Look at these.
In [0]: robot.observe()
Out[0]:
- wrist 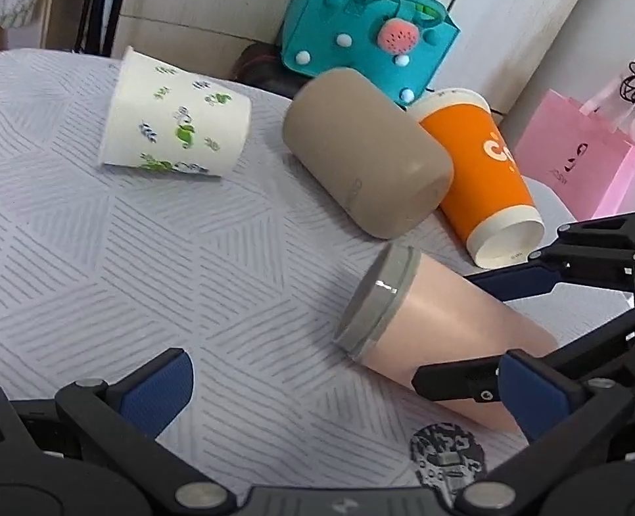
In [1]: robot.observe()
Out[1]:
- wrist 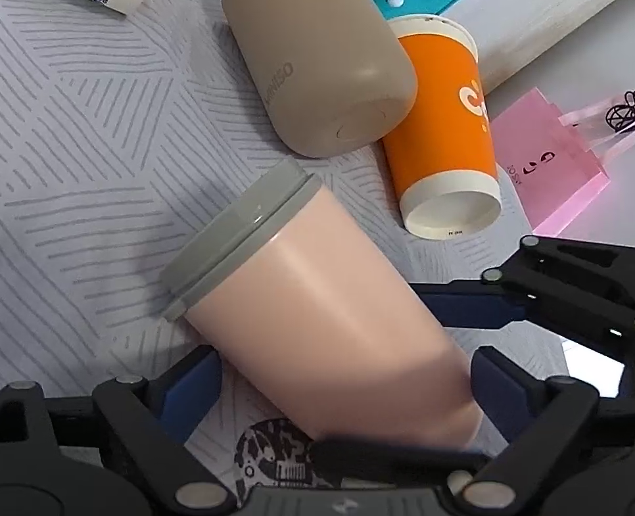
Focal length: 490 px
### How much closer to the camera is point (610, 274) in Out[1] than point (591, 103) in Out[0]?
773 mm

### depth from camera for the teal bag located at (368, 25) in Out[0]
about 777 mm

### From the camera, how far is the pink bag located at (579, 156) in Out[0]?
about 950 mm

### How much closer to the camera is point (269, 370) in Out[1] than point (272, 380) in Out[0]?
81 mm

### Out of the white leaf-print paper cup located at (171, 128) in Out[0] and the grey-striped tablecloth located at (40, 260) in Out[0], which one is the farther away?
the white leaf-print paper cup

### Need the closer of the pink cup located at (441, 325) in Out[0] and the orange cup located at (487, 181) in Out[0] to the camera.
the pink cup

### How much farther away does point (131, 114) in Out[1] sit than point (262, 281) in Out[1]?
about 57 mm

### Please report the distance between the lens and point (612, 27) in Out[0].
about 946 mm

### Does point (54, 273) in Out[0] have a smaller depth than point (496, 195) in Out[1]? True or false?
true

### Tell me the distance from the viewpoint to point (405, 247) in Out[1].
about 271 mm

